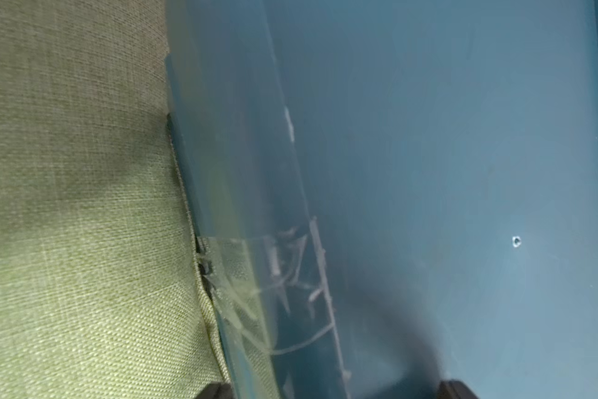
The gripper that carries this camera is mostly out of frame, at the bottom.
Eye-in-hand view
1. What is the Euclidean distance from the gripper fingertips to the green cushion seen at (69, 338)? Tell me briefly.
Roughly 4.8 in.
